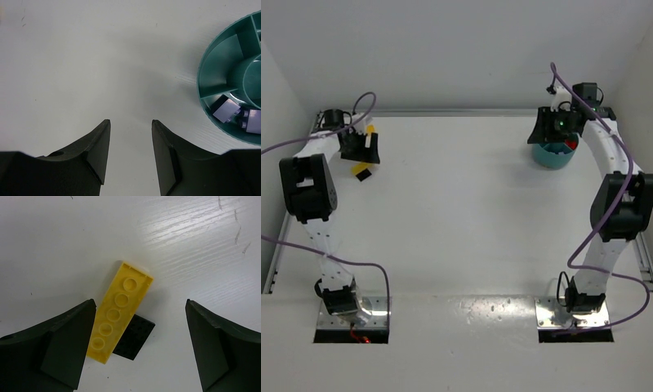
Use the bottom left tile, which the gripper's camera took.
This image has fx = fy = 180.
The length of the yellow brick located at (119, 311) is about 0.09 m.
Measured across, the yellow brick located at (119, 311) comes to 0.03 m.
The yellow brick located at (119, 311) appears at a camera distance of 0.16 m.
